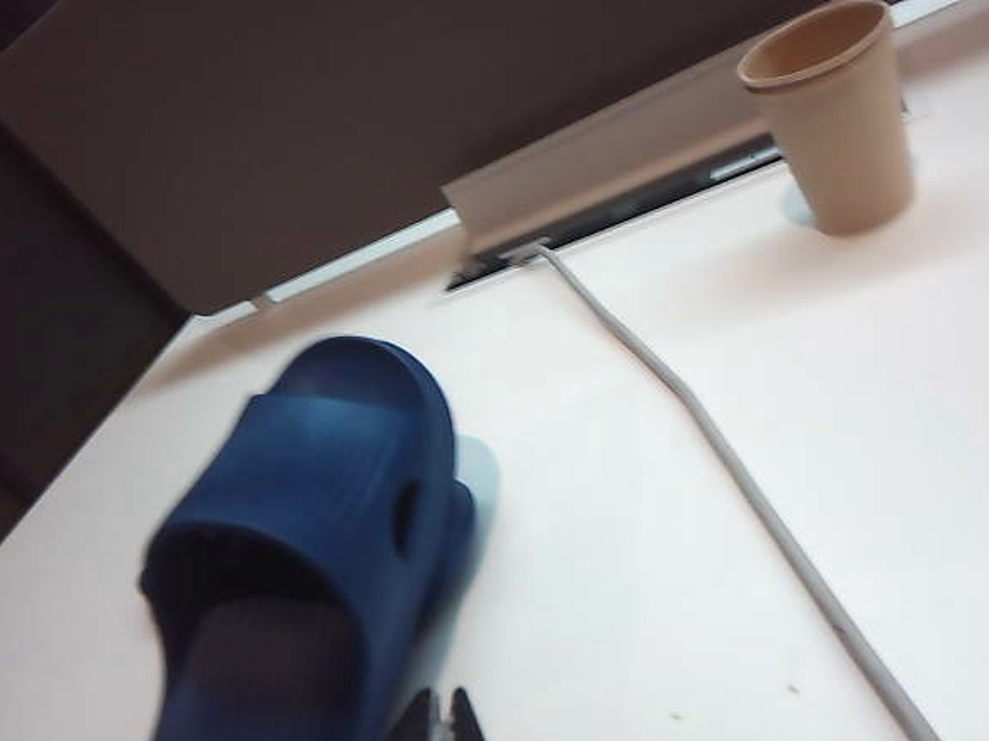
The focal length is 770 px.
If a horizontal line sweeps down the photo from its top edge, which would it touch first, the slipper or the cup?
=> the cup
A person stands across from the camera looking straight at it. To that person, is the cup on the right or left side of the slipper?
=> left
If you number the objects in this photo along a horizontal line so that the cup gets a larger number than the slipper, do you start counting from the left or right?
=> left
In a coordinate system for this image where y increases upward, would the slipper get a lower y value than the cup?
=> yes
